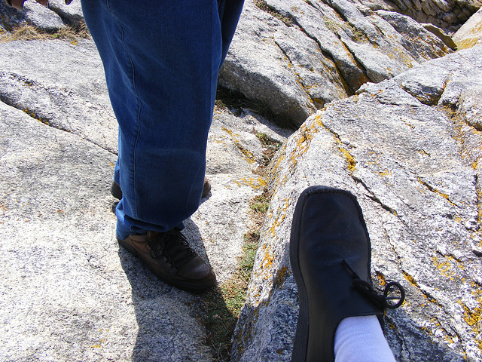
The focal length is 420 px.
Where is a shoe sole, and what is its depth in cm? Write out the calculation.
Location: (163, 277)
Edge pixels: (117, 242), (204, 289)
Size in the image = sqrt((204 - 117)^2 + (289 - 242)^2) = 99 px
Physical size ≈ 26.0 cm
Depth = focal length * physical size / size in the image = 420 * 26.0 / 99 = 110.3 cm
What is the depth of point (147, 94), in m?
0.867
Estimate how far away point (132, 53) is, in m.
0.837
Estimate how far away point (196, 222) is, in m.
1.307
